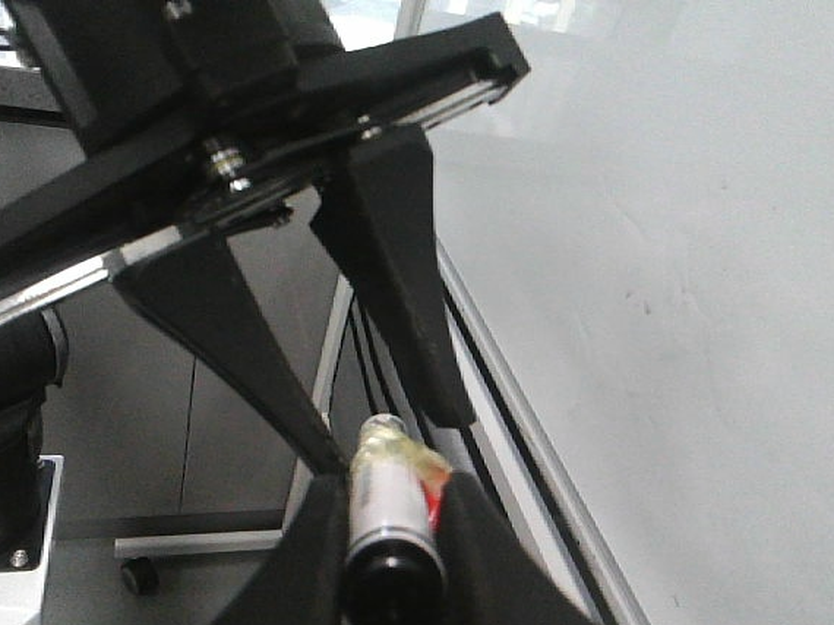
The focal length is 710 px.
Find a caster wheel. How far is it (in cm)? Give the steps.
Pixel: (138, 571)
Edges: (139, 558), (139, 594)
Span in the image = 594 − 558 = 36 px
Actual span ≈ 6.0 cm
Depth = focal length × actual span / span in the image = 710 × 6.0 / 36 = 118.3 cm
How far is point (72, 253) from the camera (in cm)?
14.7
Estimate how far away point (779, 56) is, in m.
0.293
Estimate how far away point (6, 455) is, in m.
0.354
